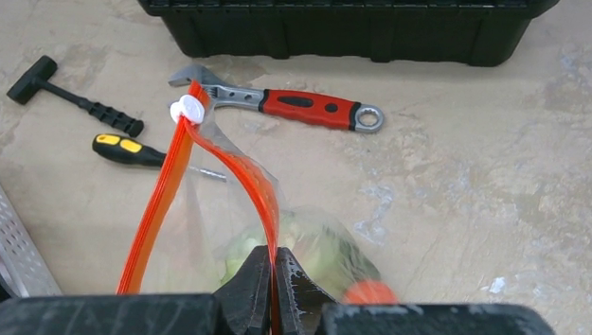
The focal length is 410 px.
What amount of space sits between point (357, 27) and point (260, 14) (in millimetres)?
101

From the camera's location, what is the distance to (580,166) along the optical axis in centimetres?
38.9

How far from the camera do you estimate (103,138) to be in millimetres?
440

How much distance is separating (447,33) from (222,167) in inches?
10.51

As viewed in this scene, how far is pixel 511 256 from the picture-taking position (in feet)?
1.184

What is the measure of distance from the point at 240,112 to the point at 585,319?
37.0 centimetres

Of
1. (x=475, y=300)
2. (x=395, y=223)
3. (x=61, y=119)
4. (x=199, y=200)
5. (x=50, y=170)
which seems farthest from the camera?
(x=61, y=119)

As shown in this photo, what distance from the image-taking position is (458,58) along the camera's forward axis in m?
0.452

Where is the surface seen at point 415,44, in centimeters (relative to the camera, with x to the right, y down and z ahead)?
(12.6, -13.1, 43.7)

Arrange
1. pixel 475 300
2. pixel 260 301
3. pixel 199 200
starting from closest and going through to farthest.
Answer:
1. pixel 260 301
2. pixel 475 300
3. pixel 199 200

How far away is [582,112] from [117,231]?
0.484 m

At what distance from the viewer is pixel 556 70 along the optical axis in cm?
43.9

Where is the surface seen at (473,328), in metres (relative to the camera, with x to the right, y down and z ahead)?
(0.014, 0.013, 0.034)

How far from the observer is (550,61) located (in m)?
0.445

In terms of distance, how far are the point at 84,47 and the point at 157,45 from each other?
0.370 ft

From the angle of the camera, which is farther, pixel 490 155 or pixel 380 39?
pixel 380 39

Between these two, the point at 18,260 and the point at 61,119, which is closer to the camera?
the point at 18,260

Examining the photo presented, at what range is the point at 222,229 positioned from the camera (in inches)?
15.88

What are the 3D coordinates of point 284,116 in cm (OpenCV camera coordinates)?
(-1.3, -5.6, 45.2)

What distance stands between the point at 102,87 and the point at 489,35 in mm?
454

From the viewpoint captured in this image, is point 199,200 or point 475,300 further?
point 199,200

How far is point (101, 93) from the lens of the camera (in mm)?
513

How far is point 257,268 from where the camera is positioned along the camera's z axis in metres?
0.112
